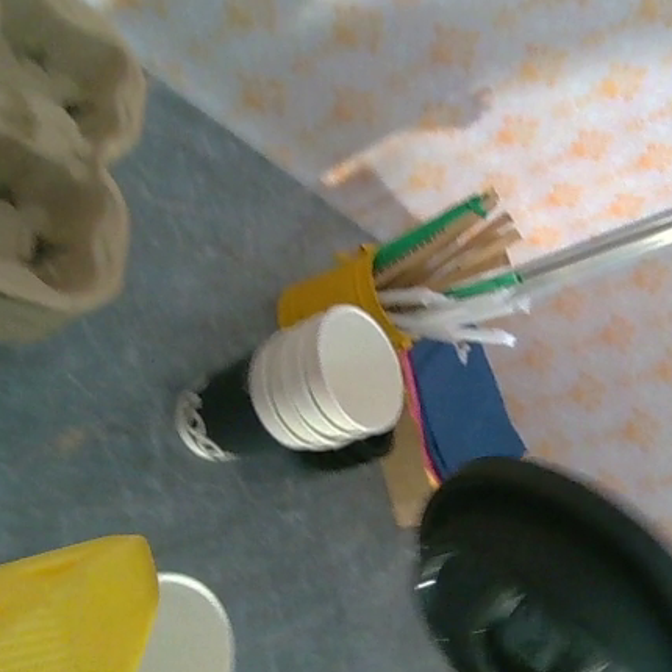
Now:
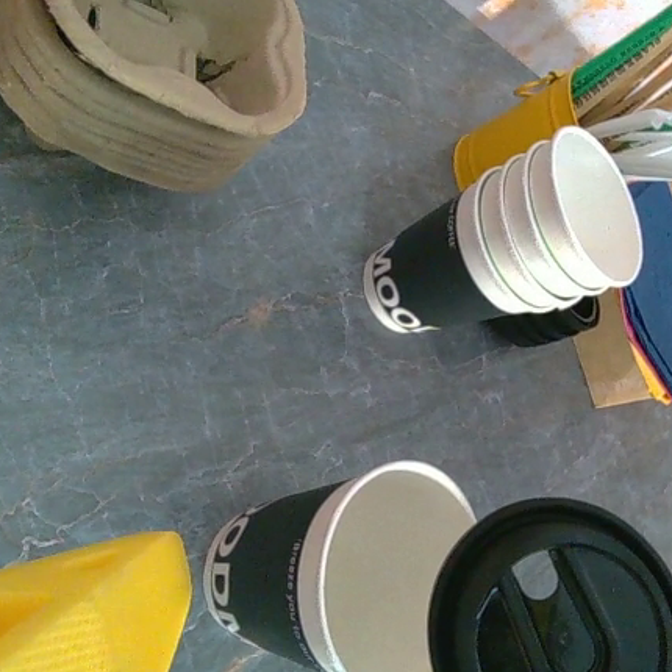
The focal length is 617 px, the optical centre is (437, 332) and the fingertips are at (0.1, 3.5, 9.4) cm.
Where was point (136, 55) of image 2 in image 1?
out of view
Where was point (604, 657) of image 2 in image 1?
out of view
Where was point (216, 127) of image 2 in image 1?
[34, 303]
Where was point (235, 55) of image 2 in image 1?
[66, 242]
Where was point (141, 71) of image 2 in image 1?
out of view
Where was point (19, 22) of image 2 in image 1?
out of view
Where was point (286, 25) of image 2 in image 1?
[114, 221]
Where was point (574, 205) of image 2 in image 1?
[336, 370]
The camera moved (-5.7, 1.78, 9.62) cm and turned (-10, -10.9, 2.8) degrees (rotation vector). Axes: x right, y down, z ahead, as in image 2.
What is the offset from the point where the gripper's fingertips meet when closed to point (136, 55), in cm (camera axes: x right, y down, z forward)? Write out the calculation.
Same point in image 1: out of view, so can't triangulate
Estimated depth ≈ 26.2 cm
Right of the camera ≈ -13.0 cm
Down from the camera ≈ -11.9 cm
From the fingertips = (right, down, depth) − fingertips = (-13.0, -11.9, 26.2) − (0.1, 3.5, 9.4) = (-13.1, -15.4, 16.8) cm
Is that point where the fingertips would close? no
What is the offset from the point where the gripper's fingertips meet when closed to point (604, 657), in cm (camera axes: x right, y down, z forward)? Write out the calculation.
Same point in image 1: out of view, so can't triangulate
Estimated depth ≈ 19.4 cm
Right of the camera = (x − centre x) × depth / focal length = (604 − 437) × 19.4 / 617 = 5.3 cm
Down from the camera = (y − centre y) × depth / focal length = (657 − 332) × 19.4 / 617 = 10.2 cm
From the fingertips = (right, down, depth) − fingertips = (5.3, 10.2, 19.4) − (0.1, 3.5, 9.4) = (5.2, 6.7, 10.0) cm
Is that point where the fingertips would close? no
